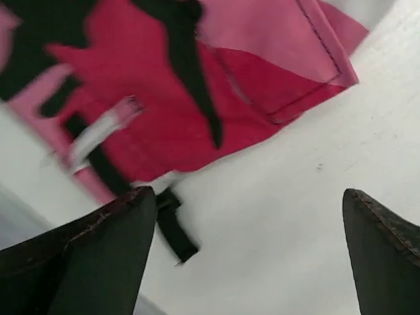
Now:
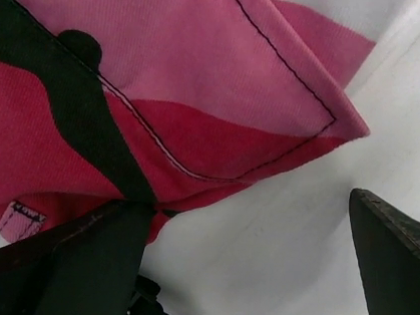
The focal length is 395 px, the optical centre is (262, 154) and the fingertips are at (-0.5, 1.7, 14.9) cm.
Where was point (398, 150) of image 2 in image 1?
[346, 114]
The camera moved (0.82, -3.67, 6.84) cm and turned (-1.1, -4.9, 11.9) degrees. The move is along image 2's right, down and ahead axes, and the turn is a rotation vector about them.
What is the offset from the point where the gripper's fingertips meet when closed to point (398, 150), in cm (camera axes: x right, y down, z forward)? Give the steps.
Match in image 1: (346, 114)
Lens distortion: small
Corrected for the turn = (346, 114) rotated by (1.1, 4.9, -11.9) degrees = (371, 85)
Shift in y = 85 - 150 = -65 px
Pixels from centre = 85 - 154 = -69 px
Depth = (focal length * move down - pixels from centre * move ahead) / shift = (395 * (-3.67) - (-69) * 6.84) / (-65) = (-1449.65 - (-471.96)) / (-65) = -977.69 / (-65) = 15.0 cm
Right of the camera = (x - centre x) * depth / focal length = (398 - 262) * 15.0 / 395 = 5.2 cm
Down from the camera = (y - centre y) * depth / focal length = (150 - 154) * 15.0 / 395 = -0.2 cm
Offset = (right, down, depth) - fingertips = (5.2, -0.2, 15.0) - (-0.5, 1.7, 14.9) = (5.7, -1.9, 0.1) cm
Between the fingers? no
